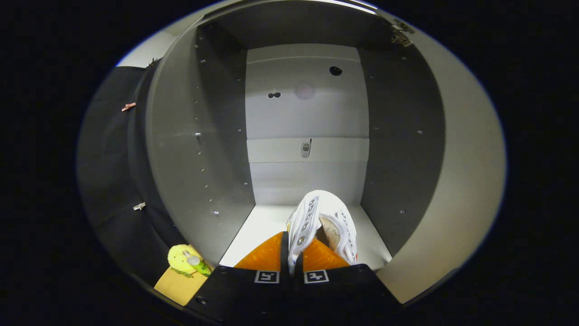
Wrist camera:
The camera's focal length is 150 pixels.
Please estimate how far the shoe cabinet near column 307, row 113 lies from the white floor board near column 267, row 226. No need to be exact.
Approx. 35 cm.

Please estimate how far the point at column 348, row 64 lies from the point at column 213, row 138. No need to be exact.
Approx. 41 cm.

Please estimate how far the point at column 228, row 83 lies from the point at column 226, row 183. No need to be exact.
Approx. 25 cm.

Please estimate how far the point at column 415, row 136 lies from the point at column 223, row 113. No need to be exact.
Approx. 35 cm.

What's the depth of the shoe cabinet near column 307, row 113 in this frame? No need to be exact.
Approx. 36 cm.

Does the white floor board near column 267, row 226 sit beyond the 20 cm mark from the camera? True or false?
True.

camera to the point at column 348, row 64 distance pls
No need to be exact.
Approx. 29 cm.

which of the point at column 226, row 183 and the point at column 213, row 138 does the camera see from farther away
The point at column 226, row 183.

